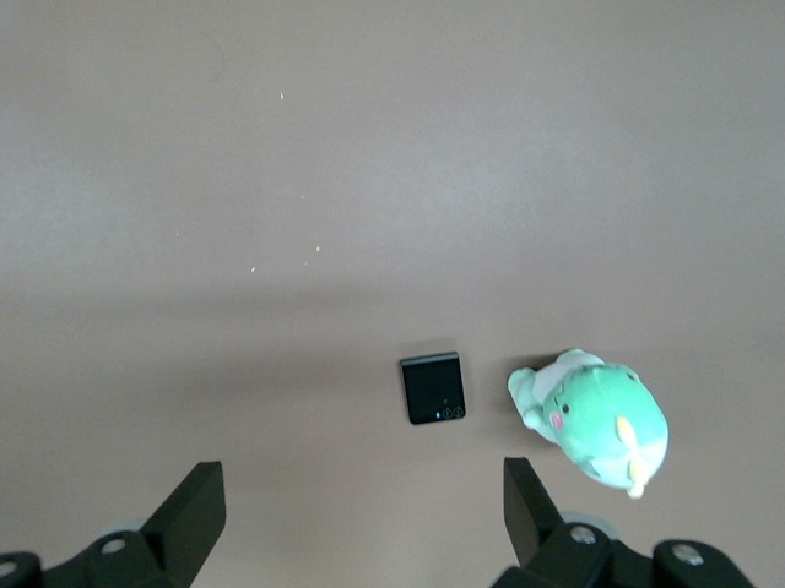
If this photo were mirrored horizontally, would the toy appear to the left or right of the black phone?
left
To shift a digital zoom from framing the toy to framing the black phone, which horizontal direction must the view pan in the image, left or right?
left
